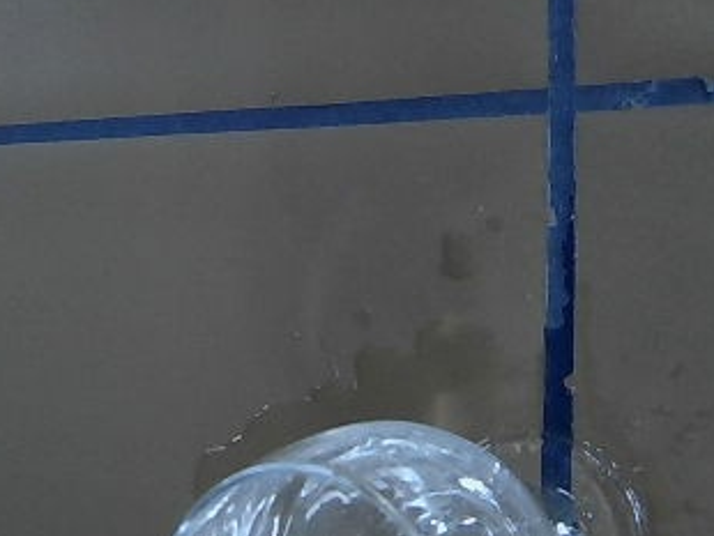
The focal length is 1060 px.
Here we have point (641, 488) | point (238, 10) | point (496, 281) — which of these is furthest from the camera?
point (238, 10)

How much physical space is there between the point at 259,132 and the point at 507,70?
0.11 m

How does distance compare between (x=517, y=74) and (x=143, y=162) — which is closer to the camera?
(x=517, y=74)

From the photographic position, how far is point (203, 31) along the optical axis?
0.47 m

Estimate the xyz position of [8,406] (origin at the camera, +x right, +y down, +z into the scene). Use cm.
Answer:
(-16.0, 6.4, 48.2)

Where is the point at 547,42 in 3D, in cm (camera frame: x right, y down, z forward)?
(7.1, -8.5, 40.7)

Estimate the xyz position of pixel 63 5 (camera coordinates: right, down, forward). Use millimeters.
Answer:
(-142, -128, 499)

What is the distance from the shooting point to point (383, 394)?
41.5 cm

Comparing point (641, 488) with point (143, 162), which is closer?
point (641, 488)

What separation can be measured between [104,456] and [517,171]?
212 mm

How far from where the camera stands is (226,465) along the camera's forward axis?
43.7 cm

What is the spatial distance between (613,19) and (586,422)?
0.15 metres

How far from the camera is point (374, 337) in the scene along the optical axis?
419 mm

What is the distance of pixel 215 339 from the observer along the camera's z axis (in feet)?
1.46

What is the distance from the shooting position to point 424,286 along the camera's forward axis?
0.41 m

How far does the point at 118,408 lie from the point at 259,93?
0.15m

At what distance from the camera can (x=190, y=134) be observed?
0.46 meters

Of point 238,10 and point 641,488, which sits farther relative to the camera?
point 238,10

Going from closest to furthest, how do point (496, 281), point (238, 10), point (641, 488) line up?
1. point (641, 488)
2. point (496, 281)
3. point (238, 10)

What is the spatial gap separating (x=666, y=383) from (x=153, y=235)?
217 millimetres

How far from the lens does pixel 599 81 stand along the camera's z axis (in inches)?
15.66

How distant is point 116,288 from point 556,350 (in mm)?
193

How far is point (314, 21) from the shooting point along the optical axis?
1.462 ft
